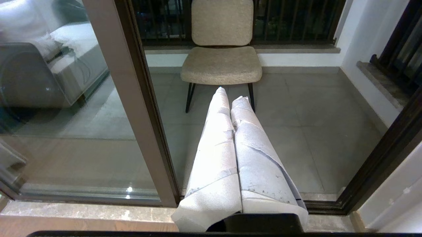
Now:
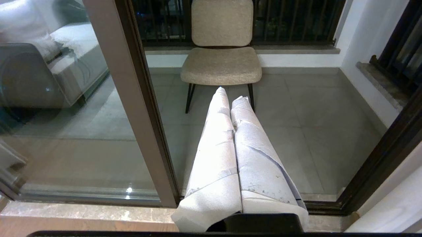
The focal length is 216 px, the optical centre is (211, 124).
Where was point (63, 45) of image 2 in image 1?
[63, 45]
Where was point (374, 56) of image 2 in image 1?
[374, 56]
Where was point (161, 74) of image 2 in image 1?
[161, 73]
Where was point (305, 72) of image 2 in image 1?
[305, 71]
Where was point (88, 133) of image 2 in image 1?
[88, 132]
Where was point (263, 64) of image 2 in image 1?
[263, 63]
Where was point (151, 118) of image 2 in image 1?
[151, 118]
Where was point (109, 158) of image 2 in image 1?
[109, 157]
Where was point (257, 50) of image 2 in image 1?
[257, 49]
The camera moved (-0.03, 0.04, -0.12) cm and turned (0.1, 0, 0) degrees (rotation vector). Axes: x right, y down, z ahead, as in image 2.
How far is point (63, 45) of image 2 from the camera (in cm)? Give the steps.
In image 1: (63, 45)
Lens distortion: small
With the camera's turn undone = (63, 45) rotated by (-0.1, 0, 0) degrees = (63, 45)
Disparity in x = 63 − 63 = 0 px, too small to triangulate
Depth by eye ≈ 60.2 cm
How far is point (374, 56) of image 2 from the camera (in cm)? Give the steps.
In image 1: (374, 56)
Lens distortion: small
With the camera's turn undone = (374, 56) rotated by (-0.1, 0, 0) degrees = (374, 56)
Disparity in x = 374 − 374 = 0 px, too small to triangulate
Depth by eye ≈ 167.5 cm
